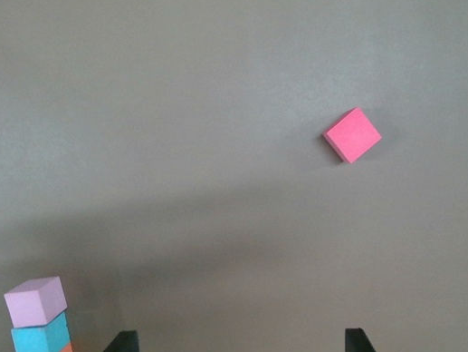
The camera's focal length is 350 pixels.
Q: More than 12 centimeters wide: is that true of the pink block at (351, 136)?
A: no
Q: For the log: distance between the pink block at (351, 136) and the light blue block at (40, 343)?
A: 61.5 centimeters
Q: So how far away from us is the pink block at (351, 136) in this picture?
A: 51.3 centimeters
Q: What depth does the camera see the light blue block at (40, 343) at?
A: 59.1 centimeters
